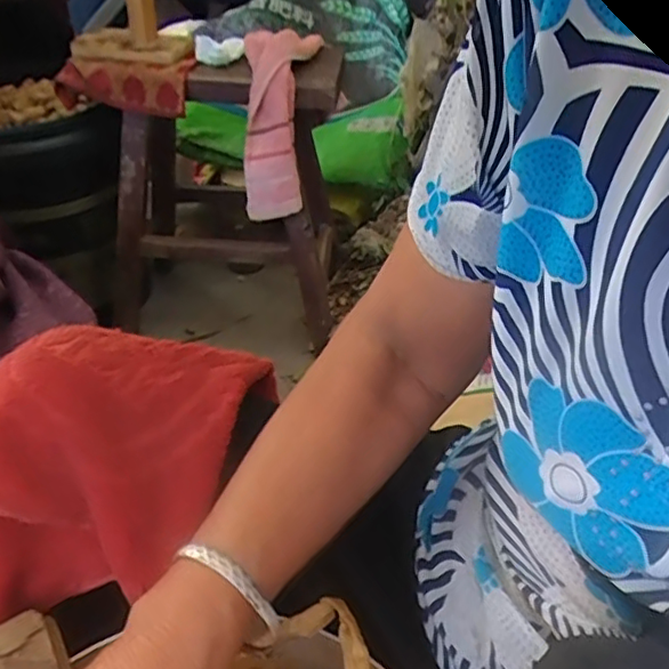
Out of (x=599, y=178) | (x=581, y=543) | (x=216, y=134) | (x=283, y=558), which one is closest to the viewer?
(x=599, y=178)

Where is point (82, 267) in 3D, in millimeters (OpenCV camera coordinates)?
(-388, -103, 1009)

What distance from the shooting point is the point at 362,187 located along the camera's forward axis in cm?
124.2

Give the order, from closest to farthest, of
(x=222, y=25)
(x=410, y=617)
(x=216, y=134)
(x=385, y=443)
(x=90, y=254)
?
(x=385, y=443) < (x=410, y=617) < (x=90, y=254) < (x=216, y=134) < (x=222, y=25)

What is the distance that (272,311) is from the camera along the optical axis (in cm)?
117.9

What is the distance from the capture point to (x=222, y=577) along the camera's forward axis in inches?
12.08

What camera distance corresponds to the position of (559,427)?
263mm

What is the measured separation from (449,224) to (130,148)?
2.350ft

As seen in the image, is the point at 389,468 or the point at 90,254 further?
the point at 90,254

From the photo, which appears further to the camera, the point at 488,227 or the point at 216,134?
the point at 216,134

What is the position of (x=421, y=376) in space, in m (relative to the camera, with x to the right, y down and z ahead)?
(0.048, 0.023, 0.363)

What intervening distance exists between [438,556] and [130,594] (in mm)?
179

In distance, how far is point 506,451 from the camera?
0.982 ft

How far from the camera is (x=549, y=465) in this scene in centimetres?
27.1

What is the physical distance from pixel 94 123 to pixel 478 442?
782 mm

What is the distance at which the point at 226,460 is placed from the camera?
0.401m

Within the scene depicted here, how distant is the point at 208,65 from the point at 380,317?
664mm

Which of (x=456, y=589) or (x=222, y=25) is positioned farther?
(x=222, y=25)

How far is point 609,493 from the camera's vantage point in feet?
0.814

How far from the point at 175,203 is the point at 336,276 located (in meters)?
0.309

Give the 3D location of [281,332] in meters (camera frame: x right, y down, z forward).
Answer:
(-0.094, -0.003, 1.165)

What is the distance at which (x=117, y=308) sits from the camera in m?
1.070

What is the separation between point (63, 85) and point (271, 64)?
0.928 feet
